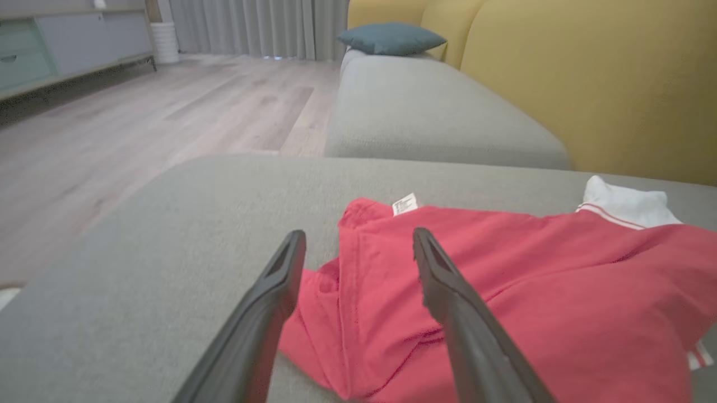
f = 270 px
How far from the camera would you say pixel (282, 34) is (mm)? 3192 mm.
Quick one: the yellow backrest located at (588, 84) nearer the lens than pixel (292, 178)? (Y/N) N.
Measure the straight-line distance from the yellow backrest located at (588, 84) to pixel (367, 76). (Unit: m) 0.635 m.
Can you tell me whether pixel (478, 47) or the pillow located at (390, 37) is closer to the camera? Pixel (478, 47).
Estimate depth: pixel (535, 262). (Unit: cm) 22.8 cm.
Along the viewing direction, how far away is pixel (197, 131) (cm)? 137.8 cm.
